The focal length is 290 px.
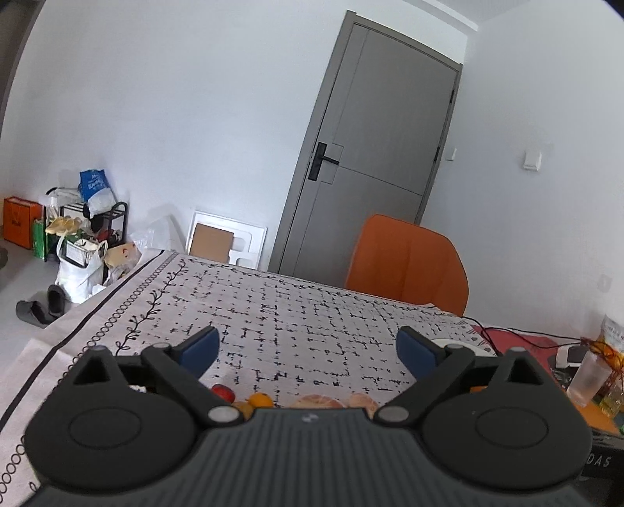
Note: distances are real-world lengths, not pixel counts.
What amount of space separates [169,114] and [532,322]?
2135 mm

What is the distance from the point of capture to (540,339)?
2.167 ft

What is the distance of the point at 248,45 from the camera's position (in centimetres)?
137.5

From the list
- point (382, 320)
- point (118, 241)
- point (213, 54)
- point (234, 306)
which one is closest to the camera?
point (234, 306)

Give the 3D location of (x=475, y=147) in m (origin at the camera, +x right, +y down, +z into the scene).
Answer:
(0.938, -0.641, 1.361)

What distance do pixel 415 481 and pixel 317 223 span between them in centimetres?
176.4

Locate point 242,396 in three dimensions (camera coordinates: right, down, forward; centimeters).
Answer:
(-6.6, 13.4, 25.9)

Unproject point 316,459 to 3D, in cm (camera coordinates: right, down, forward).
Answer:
(0.1, 3.8, 4.6)

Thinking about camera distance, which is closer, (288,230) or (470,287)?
(470,287)

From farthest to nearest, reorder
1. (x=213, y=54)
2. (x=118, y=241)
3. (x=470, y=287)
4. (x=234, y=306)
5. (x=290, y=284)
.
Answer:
(x=118, y=241) → (x=213, y=54) → (x=470, y=287) → (x=290, y=284) → (x=234, y=306)

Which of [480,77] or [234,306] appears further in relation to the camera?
[480,77]

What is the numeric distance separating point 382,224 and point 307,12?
1544 millimetres

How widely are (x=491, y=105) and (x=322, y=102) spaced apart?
39.46 inches

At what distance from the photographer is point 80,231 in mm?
1344

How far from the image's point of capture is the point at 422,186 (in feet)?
5.83

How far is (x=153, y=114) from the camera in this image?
1.44 m

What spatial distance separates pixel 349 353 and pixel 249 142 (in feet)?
4.97

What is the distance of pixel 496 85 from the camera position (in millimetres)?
1166

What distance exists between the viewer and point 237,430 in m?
0.05

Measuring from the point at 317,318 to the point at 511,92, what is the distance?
1.55 m

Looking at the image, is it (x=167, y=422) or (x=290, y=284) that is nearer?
(x=167, y=422)

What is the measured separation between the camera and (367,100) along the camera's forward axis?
5.120 feet

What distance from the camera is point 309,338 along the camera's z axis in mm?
387
